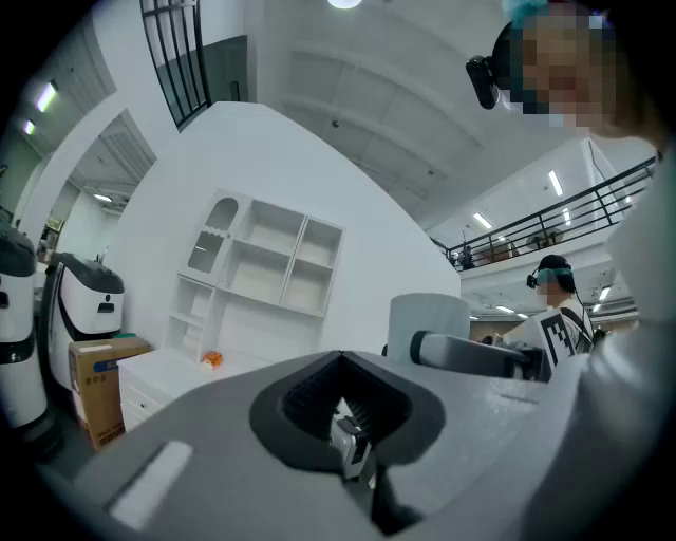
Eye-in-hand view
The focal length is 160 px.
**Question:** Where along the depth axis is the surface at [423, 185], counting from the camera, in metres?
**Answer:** It's 4.138 metres away.

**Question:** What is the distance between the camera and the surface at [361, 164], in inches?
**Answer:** The camera is 152.6 inches from the surface at [361, 164].

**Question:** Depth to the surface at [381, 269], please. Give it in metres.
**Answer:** The surface at [381, 269] sits about 1.418 metres away.

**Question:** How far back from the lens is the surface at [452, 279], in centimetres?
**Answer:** About 173.8 centimetres.

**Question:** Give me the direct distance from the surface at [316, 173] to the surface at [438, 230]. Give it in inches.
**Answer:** Approximately 189.0 inches.

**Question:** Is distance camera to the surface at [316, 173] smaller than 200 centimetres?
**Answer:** Yes.

